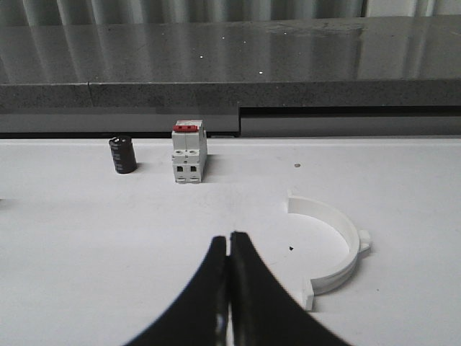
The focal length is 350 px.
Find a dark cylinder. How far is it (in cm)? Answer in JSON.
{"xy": [120, 144], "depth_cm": 47.5}
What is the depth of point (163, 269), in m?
0.340
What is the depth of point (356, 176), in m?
0.468
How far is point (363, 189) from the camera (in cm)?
44.4
